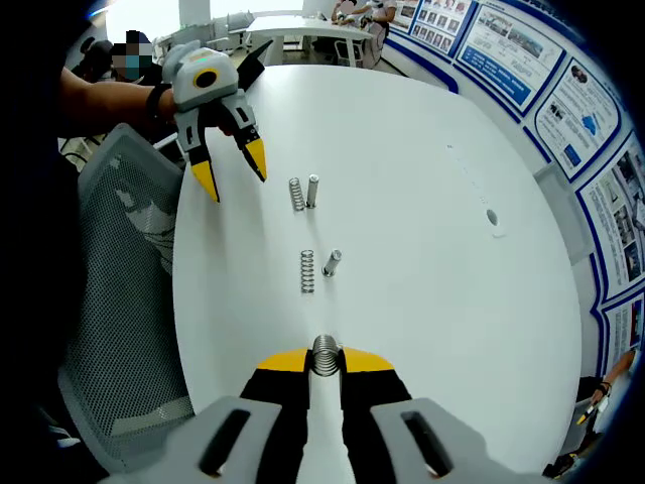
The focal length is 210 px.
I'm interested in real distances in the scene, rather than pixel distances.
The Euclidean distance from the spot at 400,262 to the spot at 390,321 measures 8 cm.
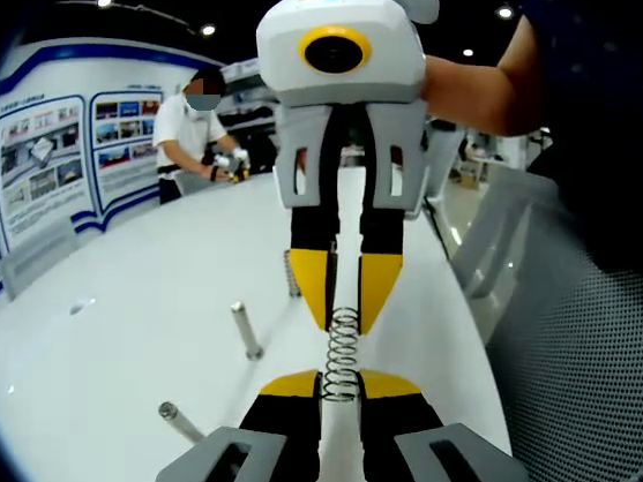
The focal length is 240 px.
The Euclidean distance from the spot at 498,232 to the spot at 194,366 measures 37 cm.
